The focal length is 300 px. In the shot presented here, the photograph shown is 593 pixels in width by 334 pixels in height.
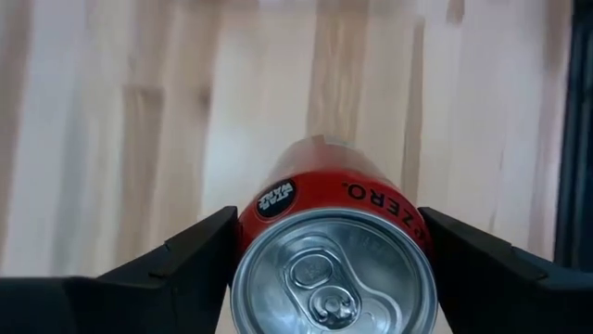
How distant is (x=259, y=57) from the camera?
0.273 metres

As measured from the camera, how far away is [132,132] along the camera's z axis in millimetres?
274

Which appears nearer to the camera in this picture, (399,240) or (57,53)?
(399,240)

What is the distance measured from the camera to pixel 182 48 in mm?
274

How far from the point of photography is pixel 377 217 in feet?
0.248

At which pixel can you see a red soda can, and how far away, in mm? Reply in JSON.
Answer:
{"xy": [334, 213], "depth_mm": 76}

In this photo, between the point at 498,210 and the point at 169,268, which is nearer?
the point at 169,268

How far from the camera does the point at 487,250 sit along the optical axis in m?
0.071

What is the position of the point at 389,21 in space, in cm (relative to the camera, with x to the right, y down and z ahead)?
(8.2, -13.5, 27.2)

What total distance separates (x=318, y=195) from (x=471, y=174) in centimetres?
24.4

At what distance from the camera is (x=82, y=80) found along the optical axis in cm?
27.5

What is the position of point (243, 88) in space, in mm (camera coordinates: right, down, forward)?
(-51, -74, 274)

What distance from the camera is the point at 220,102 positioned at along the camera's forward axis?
10.78 inches

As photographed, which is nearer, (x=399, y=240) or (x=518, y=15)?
(x=399, y=240)

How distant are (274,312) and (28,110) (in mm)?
327

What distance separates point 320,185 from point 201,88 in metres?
0.229

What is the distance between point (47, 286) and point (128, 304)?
0.051 ft

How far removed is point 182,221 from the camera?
0.898 feet
